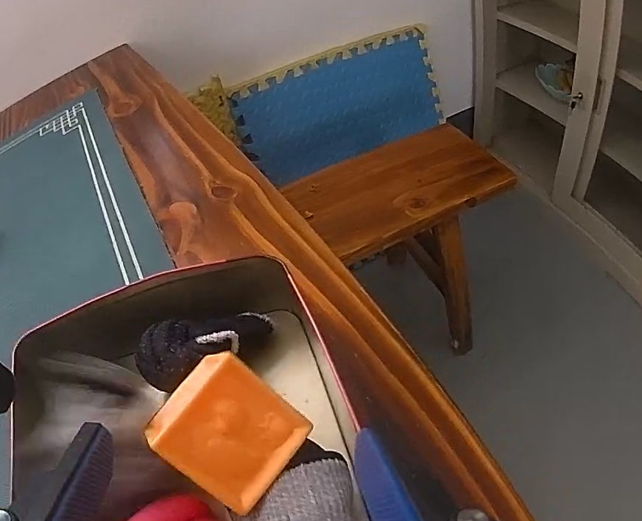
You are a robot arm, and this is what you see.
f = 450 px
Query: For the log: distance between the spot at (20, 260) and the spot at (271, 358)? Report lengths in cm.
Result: 28.4 cm
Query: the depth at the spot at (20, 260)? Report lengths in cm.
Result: 36.9 cm
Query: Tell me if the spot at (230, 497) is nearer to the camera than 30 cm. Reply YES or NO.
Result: YES
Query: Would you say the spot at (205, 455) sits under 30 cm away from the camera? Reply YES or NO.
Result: YES
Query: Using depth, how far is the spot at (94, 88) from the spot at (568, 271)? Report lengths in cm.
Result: 124.1 cm
